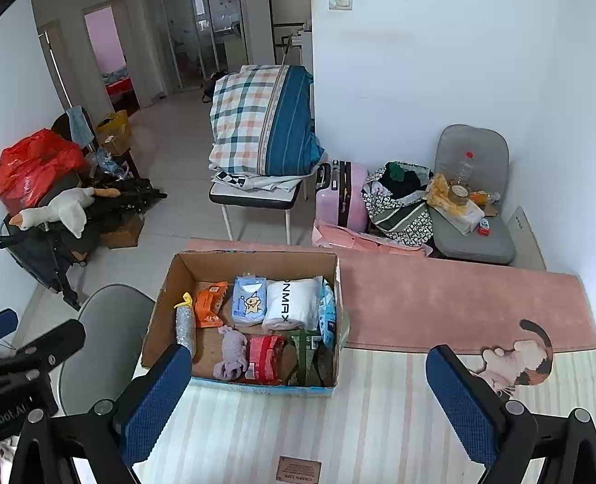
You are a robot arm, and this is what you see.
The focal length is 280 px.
Report the depth value at the spot at pixel 456,168. Answer in a sentence. -> Along the camera's viewing axis, the spot at pixel 456,168 is 116 cm out.
Of the spot at pixel 144,56 and the spot at pixel 225,477, which has the smaller depth? Answer in a sentence. -> Between the spot at pixel 144,56 and the spot at pixel 225,477, the one more in the foreground is the spot at pixel 225,477.
Is the spot at pixel 199,263 less than 90 cm out from the lens? Write 1 for yes and 0 for no. -> 1
Find the depth of the spot at pixel 255,294. Answer in a sentence. -> The spot at pixel 255,294 is at a depth of 59 cm.
